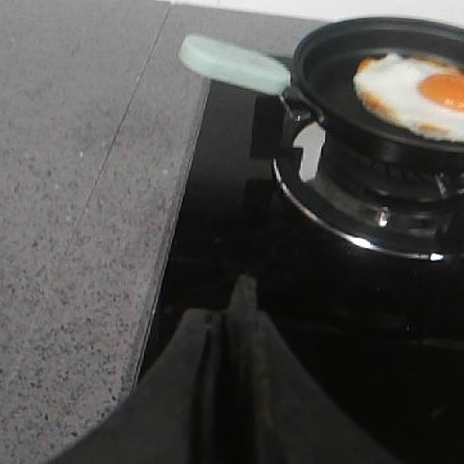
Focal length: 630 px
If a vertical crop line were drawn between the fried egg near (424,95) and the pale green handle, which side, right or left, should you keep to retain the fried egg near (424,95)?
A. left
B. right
B

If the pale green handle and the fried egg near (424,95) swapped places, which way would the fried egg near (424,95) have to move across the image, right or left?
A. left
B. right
A

